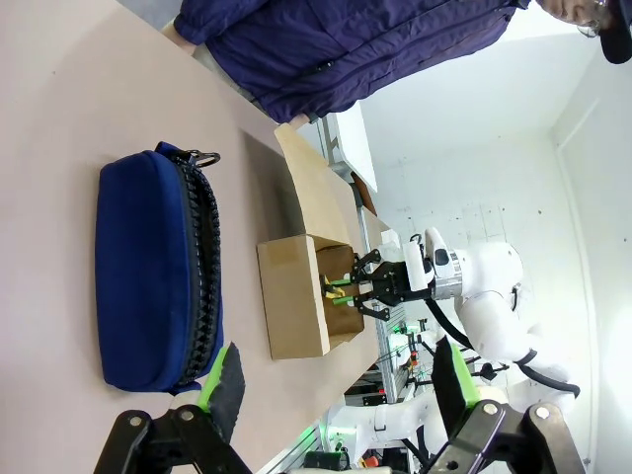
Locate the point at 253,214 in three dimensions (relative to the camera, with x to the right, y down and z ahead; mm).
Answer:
(-101, -44, 569)

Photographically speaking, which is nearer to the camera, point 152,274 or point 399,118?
point 152,274

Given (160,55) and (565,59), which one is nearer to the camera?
(160,55)

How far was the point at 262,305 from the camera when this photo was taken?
0.54m

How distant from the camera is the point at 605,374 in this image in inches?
99.20

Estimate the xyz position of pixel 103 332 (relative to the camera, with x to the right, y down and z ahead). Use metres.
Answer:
(-0.178, 0.075, 0.258)

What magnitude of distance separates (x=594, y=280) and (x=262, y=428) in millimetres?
3571

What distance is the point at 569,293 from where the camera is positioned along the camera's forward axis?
2.90m

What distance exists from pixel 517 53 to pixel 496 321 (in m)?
2.07

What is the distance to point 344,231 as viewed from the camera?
725 mm

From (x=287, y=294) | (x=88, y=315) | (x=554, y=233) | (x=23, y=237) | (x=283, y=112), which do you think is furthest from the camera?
(x=554, y=233)

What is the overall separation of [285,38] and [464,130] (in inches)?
111.55

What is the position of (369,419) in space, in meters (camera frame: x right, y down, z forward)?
(0.157, 0.515, 0.951)

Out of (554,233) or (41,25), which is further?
(554,233)

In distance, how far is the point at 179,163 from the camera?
0.945ft

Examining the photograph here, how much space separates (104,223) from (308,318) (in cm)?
32.1

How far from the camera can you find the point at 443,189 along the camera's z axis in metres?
3.42

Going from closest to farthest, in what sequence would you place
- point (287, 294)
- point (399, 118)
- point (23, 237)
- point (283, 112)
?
point (23, 237) → point (287, 294) → point (283, 112) → point (399, 118)

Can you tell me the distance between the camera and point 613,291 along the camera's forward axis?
2348 millimetres

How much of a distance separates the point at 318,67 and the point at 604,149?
2.72m

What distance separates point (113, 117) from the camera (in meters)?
0.32

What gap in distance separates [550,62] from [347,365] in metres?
2.43

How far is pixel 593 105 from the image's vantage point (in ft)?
6.66
